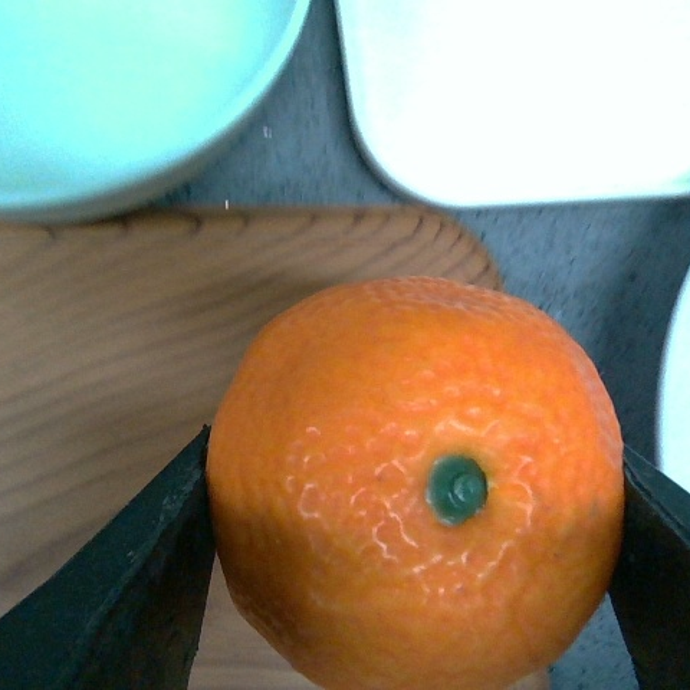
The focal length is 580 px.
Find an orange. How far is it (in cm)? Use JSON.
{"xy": [414, 475], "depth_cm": 7.3}
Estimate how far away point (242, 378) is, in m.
0.09
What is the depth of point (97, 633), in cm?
6.1
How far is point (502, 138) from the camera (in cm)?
19.8
